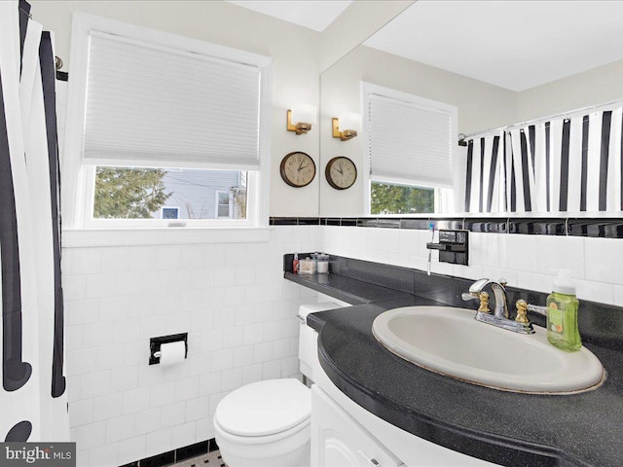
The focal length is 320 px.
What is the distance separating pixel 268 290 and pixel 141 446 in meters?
1.01

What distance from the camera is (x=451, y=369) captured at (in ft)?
2.28

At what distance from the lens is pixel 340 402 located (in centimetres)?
86

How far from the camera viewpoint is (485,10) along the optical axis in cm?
121

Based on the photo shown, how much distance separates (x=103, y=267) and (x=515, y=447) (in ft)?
5.65

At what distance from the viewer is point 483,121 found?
122 centimetres

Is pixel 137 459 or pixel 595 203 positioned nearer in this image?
pixel 595 203

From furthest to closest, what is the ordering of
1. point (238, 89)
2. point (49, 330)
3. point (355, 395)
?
point (238, 89) → point (49, 330) → point (355, 395)

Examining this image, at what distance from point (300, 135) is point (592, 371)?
72.4 inches

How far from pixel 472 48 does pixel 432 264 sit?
2.88ft

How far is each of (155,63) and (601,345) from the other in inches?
85.7

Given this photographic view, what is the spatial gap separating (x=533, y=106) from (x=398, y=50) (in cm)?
77

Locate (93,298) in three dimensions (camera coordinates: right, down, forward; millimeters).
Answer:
(-1047, 311, 1557)

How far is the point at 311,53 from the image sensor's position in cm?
218

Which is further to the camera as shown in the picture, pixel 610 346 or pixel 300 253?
pixel 300 253

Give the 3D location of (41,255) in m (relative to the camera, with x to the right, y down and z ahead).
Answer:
(-0.88, 0.07, 1.05)

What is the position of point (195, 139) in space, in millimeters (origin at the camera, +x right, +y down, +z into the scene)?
(-650, -525, 1807)

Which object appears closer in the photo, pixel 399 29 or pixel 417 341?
pixel 417 341

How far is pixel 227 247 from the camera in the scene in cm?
186

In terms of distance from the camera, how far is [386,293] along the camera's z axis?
4.85 feet

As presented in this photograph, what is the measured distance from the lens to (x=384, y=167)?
1713mm

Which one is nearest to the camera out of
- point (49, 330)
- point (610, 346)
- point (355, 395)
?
point (355, 395)

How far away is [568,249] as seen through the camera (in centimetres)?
95
